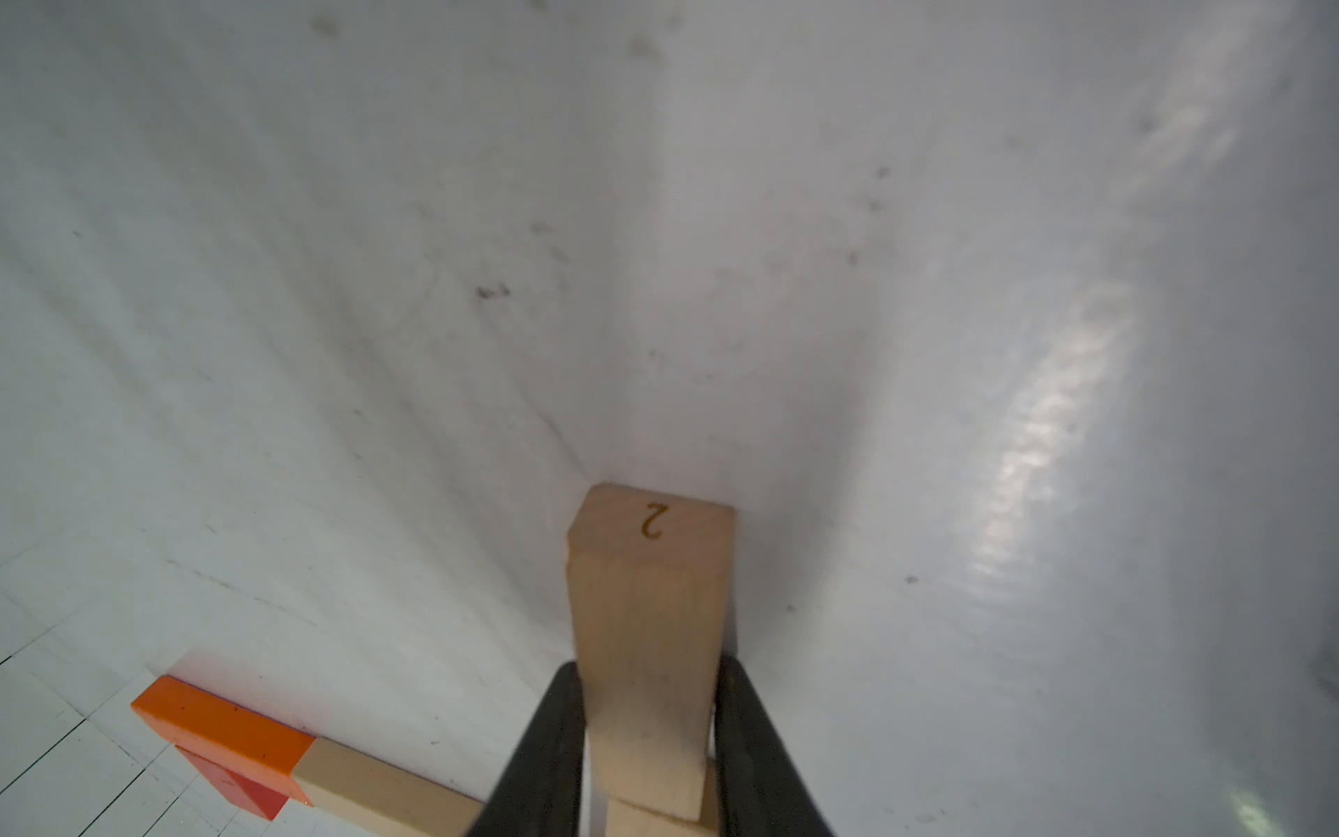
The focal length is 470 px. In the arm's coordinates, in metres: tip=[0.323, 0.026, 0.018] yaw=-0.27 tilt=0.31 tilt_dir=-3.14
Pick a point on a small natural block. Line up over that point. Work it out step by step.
Small natural block: at (653, 581)
Spot straight below the gripper: (655, 686)
Error right in the picture ≈ 0.002 m
Error up in the picture ≈ 0.040 m
Picture right, in the arm's axes = (cos(yaw), sin(yaw)) = (cos(-0.27), sin(-0.27)) = (0.964, -0.267)
Picture up, in the arm's axes = (-sin(yaw), cos(yaw)) = (0.267, 0.964)
Move = error right × picture right + error up × picture up = 0.002 × (0.964, -0.267) + 0.040 × (0.267, 0.964) = (0.013, 0.038) m
Target = tip + move = (0.323, 0.026) + (0.013, 0.038) = (0.336, 0.064) m
Distance to move = √(0.013² + 0.038²) = 0.040 m
Lined up before moving (within 0.02 m)? 0.040 ≥ 0.02, so no
